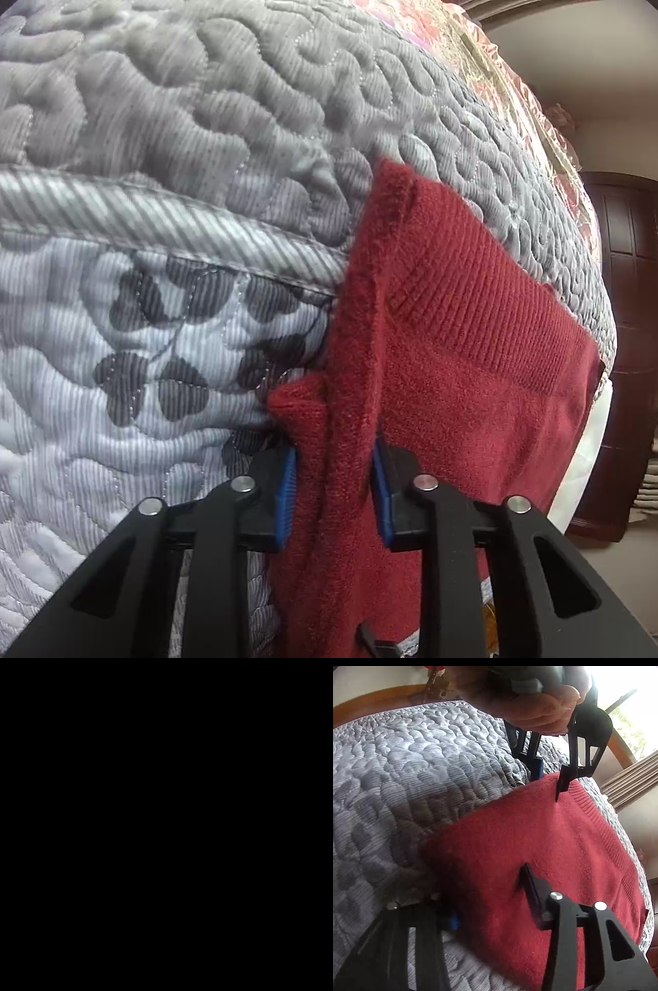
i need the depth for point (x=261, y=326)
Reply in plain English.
About 97mm from the camera.
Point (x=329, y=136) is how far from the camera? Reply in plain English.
Around 96mm.
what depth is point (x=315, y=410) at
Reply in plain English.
Somewhere near 97mm.
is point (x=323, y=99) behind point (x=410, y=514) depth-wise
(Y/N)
Y.
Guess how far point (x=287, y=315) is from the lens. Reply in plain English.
The camera is 102mm from point (x=287, y=315).
